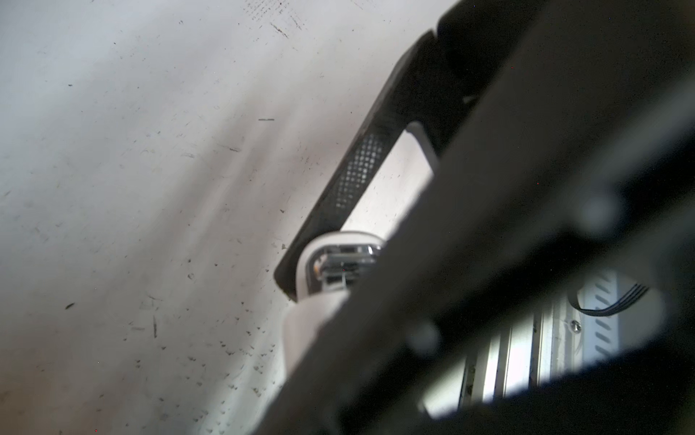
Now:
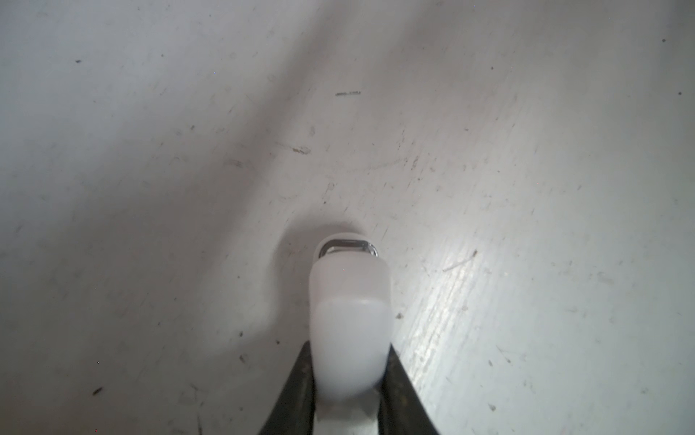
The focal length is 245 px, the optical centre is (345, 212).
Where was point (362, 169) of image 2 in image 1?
[275, 162]
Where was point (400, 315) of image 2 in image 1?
hidden
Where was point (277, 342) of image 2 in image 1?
[215, 264]
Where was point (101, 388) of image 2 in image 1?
[73, 303]
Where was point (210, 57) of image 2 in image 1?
[174, 91]
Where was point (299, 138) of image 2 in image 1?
[234, 142]
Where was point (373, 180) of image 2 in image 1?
[281, 168]
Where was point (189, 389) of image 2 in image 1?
[147, 299]
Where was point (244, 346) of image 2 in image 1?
[191, 268]
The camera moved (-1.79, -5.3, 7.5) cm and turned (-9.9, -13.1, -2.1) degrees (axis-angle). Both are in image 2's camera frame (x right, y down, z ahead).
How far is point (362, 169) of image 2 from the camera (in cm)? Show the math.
Same point in image 1: (275, 162)
Lens distortion: small
Without the rotation = (275, 162) rotated by (9.9, 13.1, 2.1) degrees = (334, 117)
Shift in y = 117 − 169 = -52 px
Pixels from centre = 117 − 212 = -95 px
Depth = (focal length × move down − pixels from centre × move ahead) / shift = (245 × (-5.3) − (-95) × 7.5) / (-52) = (-1298.5 − (-712.5)) / (-52) = -586 / (-52) = 11.3 cm
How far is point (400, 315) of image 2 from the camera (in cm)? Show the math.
Same point in image 1: hidden, so can't triangulate
Depth by eye ≈ 11.0 cm
